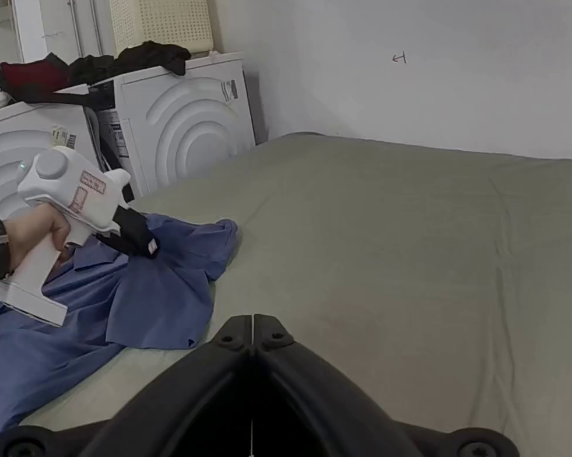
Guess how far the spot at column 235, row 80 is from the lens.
I'd say 45.4 inches.

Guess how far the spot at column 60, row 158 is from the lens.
I'd say 12.0 inches.

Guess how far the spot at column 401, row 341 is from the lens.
I'd say 13.4 inches.

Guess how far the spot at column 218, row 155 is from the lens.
I'd say 46.3 inches.

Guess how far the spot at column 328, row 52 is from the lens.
I'd say 41.8 inches.

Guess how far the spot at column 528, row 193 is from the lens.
I'd say 22.3 inches.

